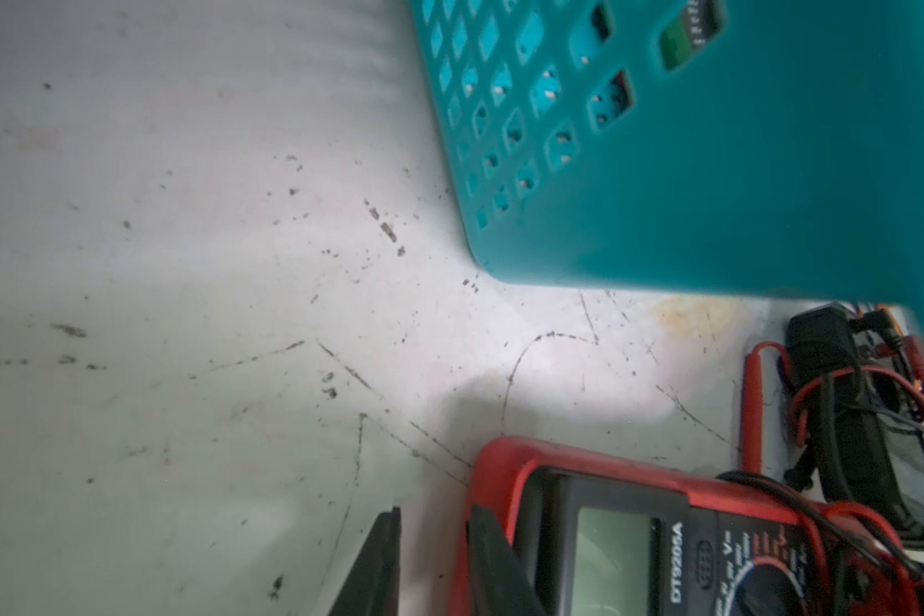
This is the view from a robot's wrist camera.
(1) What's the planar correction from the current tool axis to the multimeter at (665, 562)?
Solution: Right 6.7 cm, then down 2.0 cm.
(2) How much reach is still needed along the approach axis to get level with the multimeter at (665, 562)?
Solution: 0.5 cm.
